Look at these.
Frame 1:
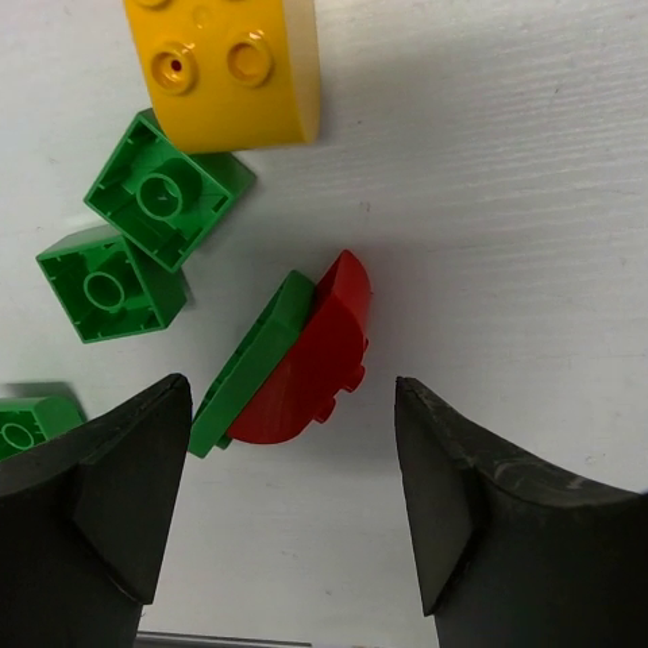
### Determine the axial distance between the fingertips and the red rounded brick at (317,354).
0.008 m

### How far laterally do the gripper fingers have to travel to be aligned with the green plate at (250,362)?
left by 0.012 m

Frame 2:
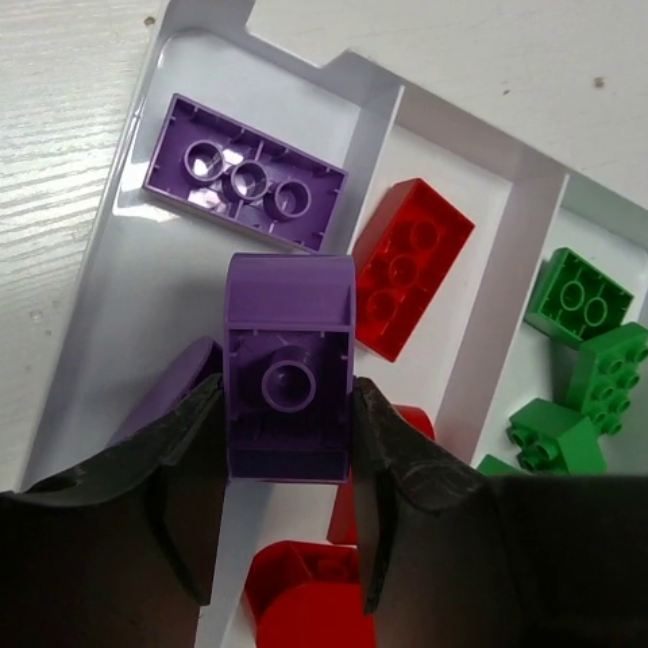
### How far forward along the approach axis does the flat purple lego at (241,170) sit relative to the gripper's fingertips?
0.074 m

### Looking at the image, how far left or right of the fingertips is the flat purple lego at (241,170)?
left by 0.018 m

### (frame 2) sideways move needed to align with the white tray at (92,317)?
left by 0.071 m

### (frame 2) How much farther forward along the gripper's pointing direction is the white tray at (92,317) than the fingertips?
0.039 m

